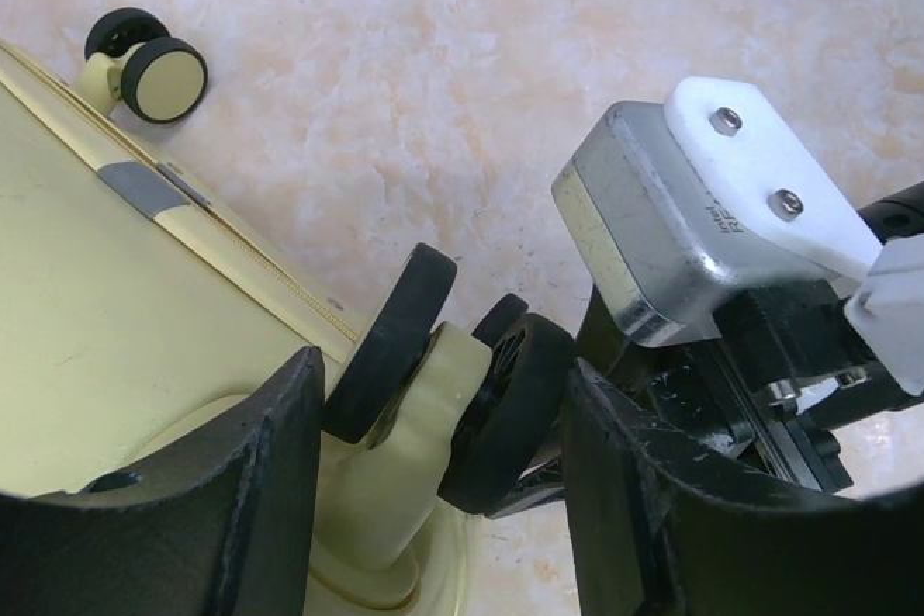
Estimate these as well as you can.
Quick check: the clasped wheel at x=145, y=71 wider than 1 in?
yes
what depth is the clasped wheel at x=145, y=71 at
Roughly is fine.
Maybe 36 cm.
